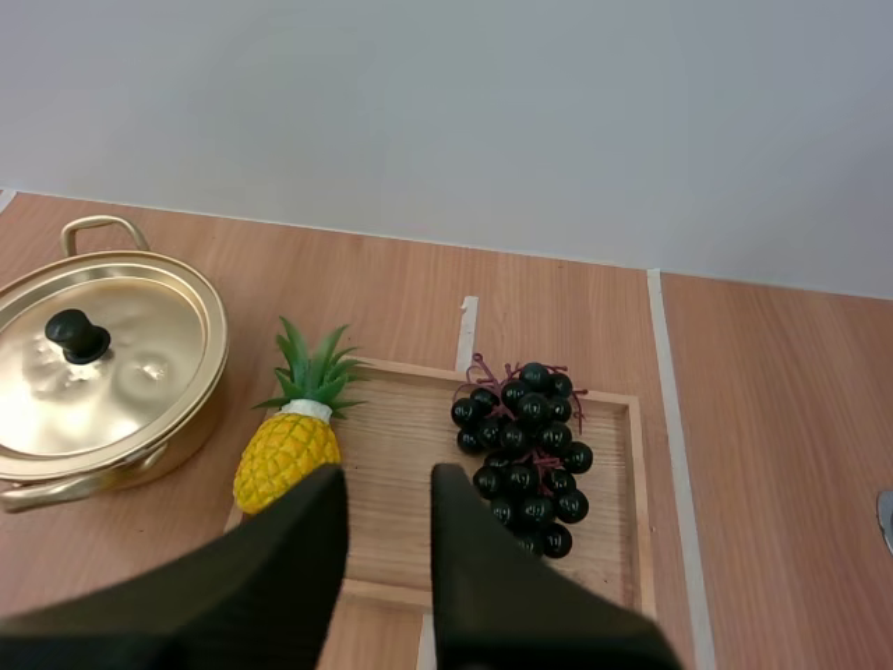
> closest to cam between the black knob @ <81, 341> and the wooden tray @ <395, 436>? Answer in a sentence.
When the black knob @ <81, 341> and the wooden tray @ <395, 436> are compared by distance to the camera, the closer is the black knob.
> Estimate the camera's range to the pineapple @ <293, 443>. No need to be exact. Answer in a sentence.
The camera's distance to the pineapple @ <293, 443> comes out to 12 inches.
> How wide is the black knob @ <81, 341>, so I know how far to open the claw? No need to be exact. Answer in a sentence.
The black knob @ <81, 341> has a width of 1 inch.
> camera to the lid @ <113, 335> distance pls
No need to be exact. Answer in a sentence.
The camera sees the lid @ <113, 335> at a depth of 13 inches.
